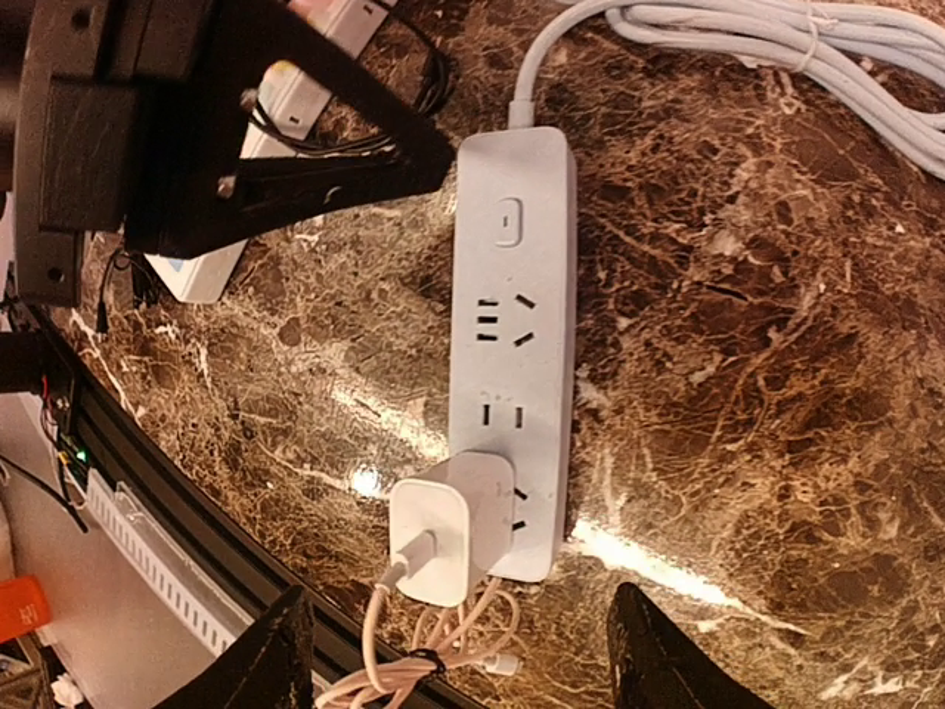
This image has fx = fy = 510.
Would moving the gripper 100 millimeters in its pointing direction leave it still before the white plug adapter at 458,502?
no

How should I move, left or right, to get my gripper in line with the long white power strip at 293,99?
Pretty sure it's left.

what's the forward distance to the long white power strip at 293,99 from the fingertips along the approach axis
The long white power strip at 293,99 is 20.0 centimeters ahead.

